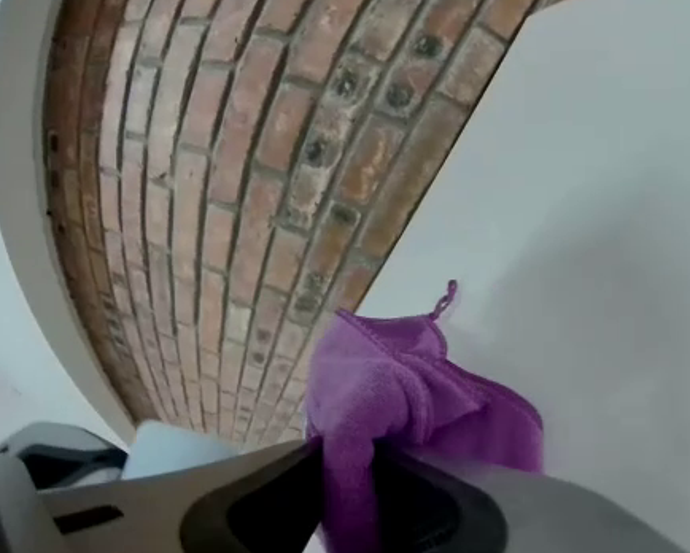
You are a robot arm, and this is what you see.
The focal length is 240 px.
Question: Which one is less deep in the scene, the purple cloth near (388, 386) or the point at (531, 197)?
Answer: Closer: the purple cloth near (388, 386)

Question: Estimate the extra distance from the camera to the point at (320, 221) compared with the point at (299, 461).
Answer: 28.6 centimetres more distance.

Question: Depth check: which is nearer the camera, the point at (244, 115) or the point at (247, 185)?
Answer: Going with the point at (244, 115).

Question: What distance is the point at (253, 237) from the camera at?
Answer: Looks like 37.1 centimetres.

